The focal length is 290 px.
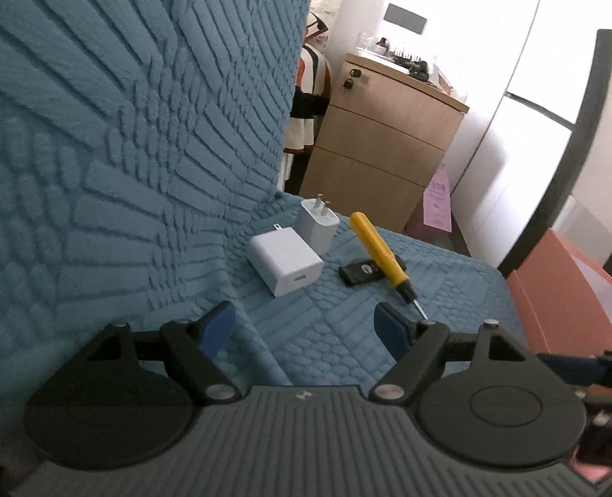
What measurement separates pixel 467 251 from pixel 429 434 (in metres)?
1.232

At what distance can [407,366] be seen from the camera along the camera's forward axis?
7.1 cm

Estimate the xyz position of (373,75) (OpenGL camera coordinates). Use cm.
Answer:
(19.7, 46.2, -69.8)

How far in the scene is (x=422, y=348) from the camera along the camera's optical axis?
0.080 meters

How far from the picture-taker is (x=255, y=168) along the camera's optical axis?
0.263m

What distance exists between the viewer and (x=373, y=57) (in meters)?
0.723

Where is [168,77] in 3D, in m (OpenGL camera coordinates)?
(-0.057, 0.068, -0.097)

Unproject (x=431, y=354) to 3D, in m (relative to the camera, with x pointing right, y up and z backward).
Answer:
(0.039, -0.035, -0.076)

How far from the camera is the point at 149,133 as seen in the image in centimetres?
10.1

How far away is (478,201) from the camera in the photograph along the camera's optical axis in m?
1.079

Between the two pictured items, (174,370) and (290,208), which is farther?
(290,208)

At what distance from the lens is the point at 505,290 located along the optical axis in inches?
13.11

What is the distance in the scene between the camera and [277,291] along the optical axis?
23.7cm

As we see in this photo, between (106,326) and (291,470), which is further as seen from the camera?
(106,326)

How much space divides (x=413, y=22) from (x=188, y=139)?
4.074 ft

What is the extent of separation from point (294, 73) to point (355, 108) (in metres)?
0.579

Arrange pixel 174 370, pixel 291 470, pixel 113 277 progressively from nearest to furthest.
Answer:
pixel 291 470
pixel 174 370
pixel 113 277

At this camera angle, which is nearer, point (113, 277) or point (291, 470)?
point (291, 470)

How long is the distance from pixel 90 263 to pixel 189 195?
83 millimetres

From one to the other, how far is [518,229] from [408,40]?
2.854ft

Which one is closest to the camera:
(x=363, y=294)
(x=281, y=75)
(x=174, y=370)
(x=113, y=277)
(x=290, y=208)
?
(x=174, y=370)

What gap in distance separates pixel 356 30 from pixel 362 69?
452 millimetres

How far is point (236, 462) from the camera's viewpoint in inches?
1.52
